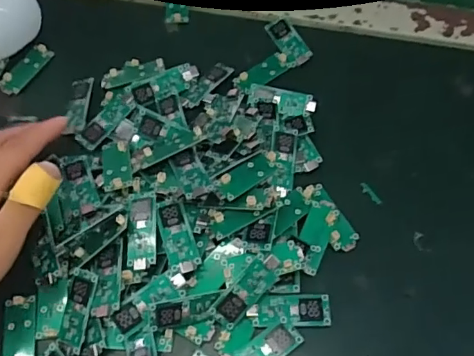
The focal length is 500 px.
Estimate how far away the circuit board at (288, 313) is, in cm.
30.5
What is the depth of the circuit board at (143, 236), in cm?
31.7
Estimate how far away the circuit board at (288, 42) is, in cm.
41.1
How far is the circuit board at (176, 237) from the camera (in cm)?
31.4
